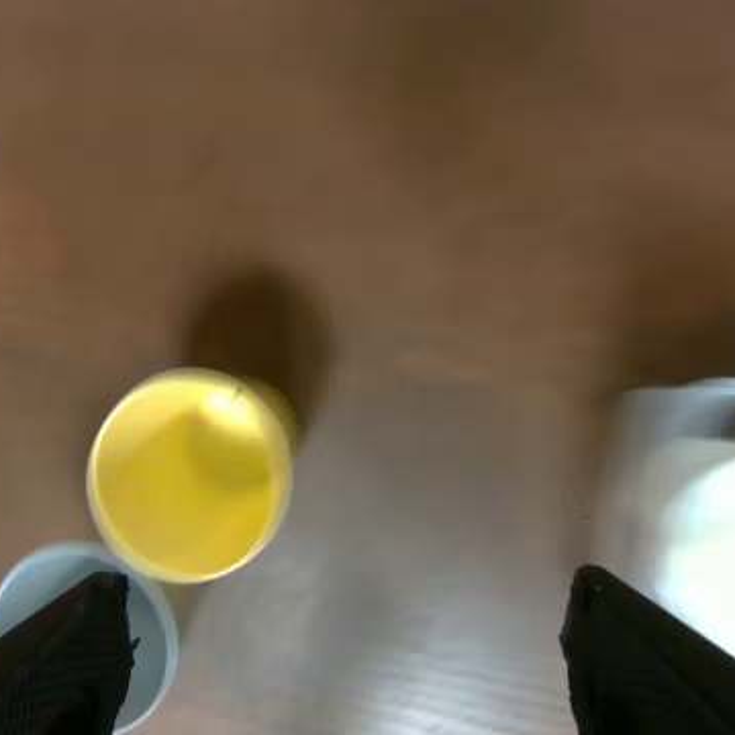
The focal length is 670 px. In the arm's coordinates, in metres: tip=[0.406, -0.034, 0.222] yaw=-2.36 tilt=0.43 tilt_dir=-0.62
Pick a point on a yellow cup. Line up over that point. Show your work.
Yellow cup: at (190, 460)
Going straight down, the gripper lands at: (366, 422)
Offset right in the image ≈ -0.083 m
Offset up in the image ≈ -0.017 m
Image right, in the arm's axes = (cos(yaw), sin(yaw)) = (cos(-2.36), sin(-2.36)) = (-0.710, -0.704)
Image up, in the arm's axes = (-sin(yaw), cos(yaw)) = (0.704, -0.710)
Move = offset right × image right + offset up × image up = -0.083 × (-0.710, -0.704) + (-0.017) × (0.704, -0.710) = (0.047, 0.071) m
Goal = tip + move = (0.406, -0.034) + (0.047, 0.071) = (0.453, 0.037) m
Distance to move = √(0.047² + 0.071²) = 0.085 m
Lined up to begin with (within 0.02 m)? 0.085 ≥ 0.02, so no
